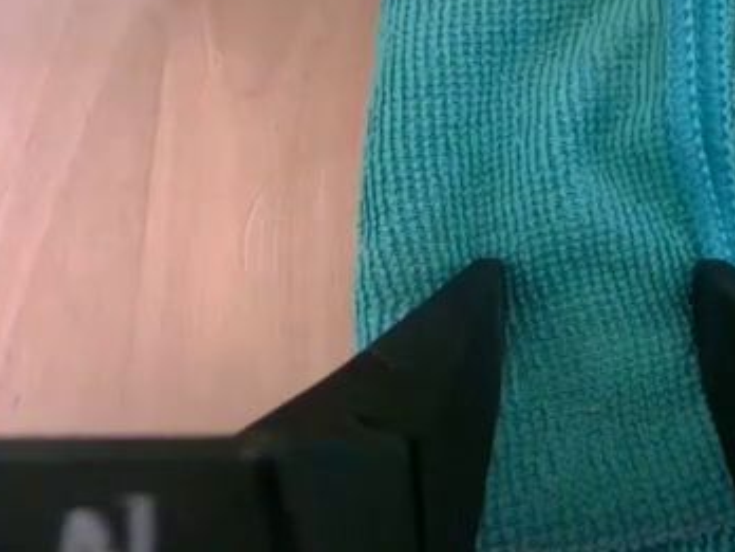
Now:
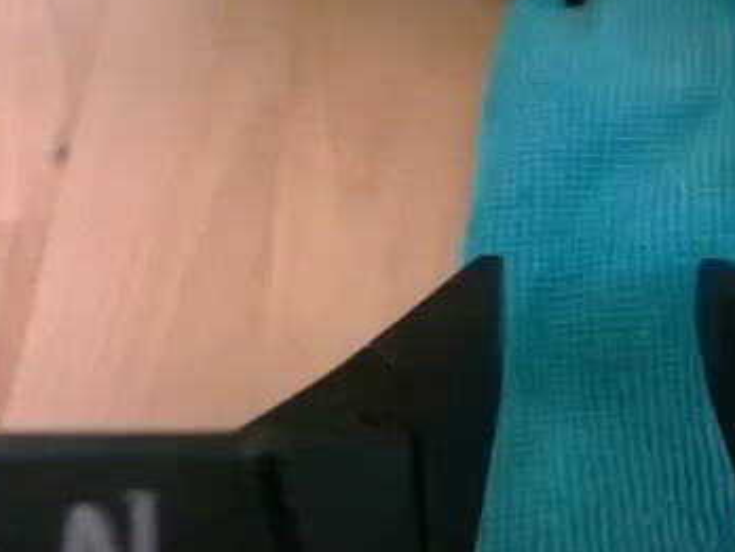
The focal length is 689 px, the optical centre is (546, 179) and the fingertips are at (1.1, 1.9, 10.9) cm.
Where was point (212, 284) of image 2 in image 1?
[88, 202]
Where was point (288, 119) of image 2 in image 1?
[171, 23]
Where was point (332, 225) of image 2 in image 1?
[221, 131]
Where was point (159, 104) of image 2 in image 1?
[28, 16]
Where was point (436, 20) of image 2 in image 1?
out of view
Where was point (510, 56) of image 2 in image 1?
out of view
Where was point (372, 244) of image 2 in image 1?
[266, 147]
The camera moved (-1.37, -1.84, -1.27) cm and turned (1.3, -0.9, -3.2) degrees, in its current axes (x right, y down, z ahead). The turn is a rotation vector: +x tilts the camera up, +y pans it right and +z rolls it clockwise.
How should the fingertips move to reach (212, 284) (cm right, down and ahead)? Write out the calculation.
Match in image 1: (88, 202)
Lens distortion: small
Corrected for the turn = (88, 202) rotated by (-1.3, 0.9, 3.2) degrees = (102, 192)
Shift in x = 102 - 212 = -110 px
Pixels from centre = 102 - 546 = -444 px
Depth = (focal length * move right - pixels from centre * move ahead) / shift = (689 * (-1.37) - (-444) * (-1.27)) / (-110) = (-943.93 - 563.88) / (-110) = -1507.81 / (-110) = 13.7 cm
Right of the camera = (x - centre x) * depth / focal length = (212 - 546) * 13.7 / 689 = -6.6 cm
Down from the camera = (y - centre y) * depth / focal length = (284 - 179) * 13.7 / 689 = 2.1 cm
From the fingertips = (right, down, depth) - fingertips = (-6.6, 2.1, 13.7) - (1.1, 1.9, 10.9) = (-7.7, 0.2, 2.8) cm
Between the fingers? no
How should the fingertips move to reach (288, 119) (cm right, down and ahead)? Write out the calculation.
Match in image 1: (171, 23)
Lens distortion: small
Corrected for the turn = (171, 23) rotated by (-1.3, 0.9, 3.2) degrees = (195, 20)
Shift in y = 20 - 119 = -99 px
Pixels from centre = 20 - 179 = -159 px
Depth = (focal length * move down - pixels from centre * move ahead) / shift = (689 * (-1.84) - (-159) * (-1.27)) / (-99) = (-1267.76 - 201.93) / (-99) = -1469.69 / (-99) = 14.8 cm
Right of the camera = (x - centre x) * depth / focal length = (288 - 546) * 14.8 / 689 = -5.5 cm
Down from the camera = (y - centre y) * depth / focal length = (119 - 179) * 14.8 / 689 = -1.3 cm
From the fingertips = (right, down, depth) - fingertips = (-5.5, -1.3, 14.8) - (1.1, 1.9, 10.9) = (-6.6, -3.2, 3.9) cm
Between the fingers? no
